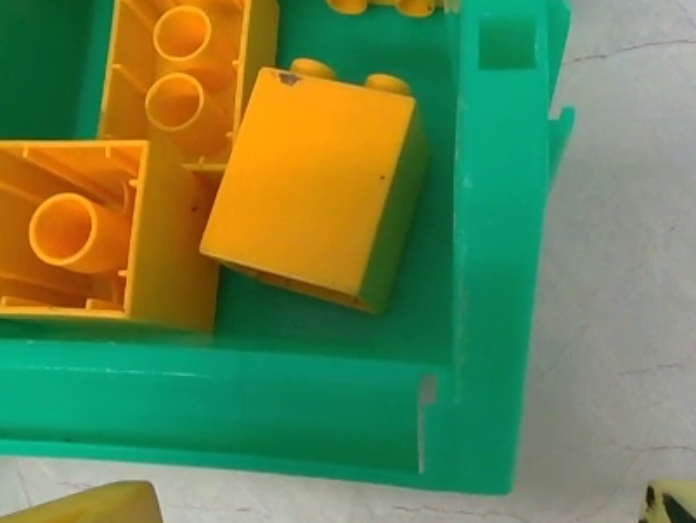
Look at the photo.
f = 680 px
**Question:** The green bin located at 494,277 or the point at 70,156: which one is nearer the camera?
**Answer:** Of the two, the green bin located at 494,277 and the point at 70,156, the one nearest the camera is the green bin located at 494,277.

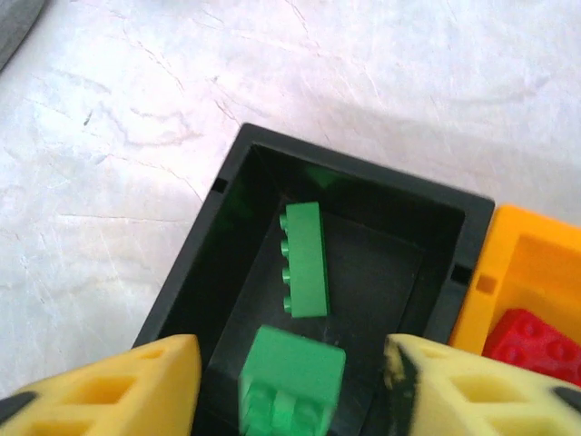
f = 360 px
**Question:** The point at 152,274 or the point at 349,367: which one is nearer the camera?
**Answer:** Of the two, the point at 152,274 and the point at 349,367, the one nearest the camera is the point at 349,367.

